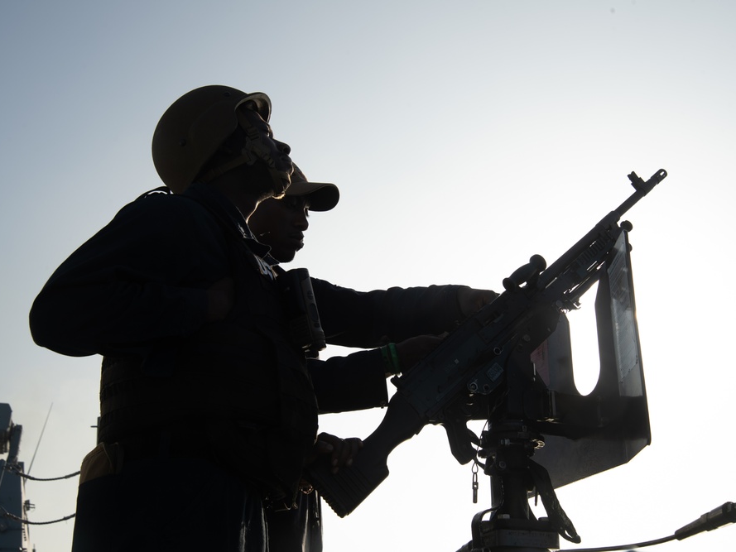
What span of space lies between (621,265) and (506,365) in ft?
2.81

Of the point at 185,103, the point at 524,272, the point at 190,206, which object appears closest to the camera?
the point at 190,206

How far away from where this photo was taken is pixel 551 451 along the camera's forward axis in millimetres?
4726

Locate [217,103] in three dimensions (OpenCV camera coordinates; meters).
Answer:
(-0.66, -0.76, 3.73)

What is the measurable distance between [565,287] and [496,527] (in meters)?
1.56

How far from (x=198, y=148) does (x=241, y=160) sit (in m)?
0.21

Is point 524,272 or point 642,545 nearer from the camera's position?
point 642,545

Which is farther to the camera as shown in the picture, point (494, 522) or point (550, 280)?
point (550, 280)

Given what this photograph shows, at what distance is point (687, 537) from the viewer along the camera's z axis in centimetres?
366

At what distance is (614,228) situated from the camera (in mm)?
5081

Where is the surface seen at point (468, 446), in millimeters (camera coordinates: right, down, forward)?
(509, 866, 4324)

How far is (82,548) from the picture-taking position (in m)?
2.69

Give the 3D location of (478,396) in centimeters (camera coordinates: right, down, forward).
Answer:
(58, 63, 446)

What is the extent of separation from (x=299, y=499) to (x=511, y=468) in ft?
3.34

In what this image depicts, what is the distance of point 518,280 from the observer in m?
4.57

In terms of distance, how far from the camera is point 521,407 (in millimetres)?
4183

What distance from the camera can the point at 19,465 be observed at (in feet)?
46.9

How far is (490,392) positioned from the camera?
14.5ft

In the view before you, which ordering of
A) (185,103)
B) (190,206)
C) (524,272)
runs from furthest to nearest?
1. (524,272)
2. (185,103)
3. (190,206)

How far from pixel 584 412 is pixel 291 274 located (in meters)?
1.85

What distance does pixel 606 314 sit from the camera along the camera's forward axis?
459 centimetres

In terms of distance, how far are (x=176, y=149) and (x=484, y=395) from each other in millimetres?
1984

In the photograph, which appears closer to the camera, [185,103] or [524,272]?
[185,103]
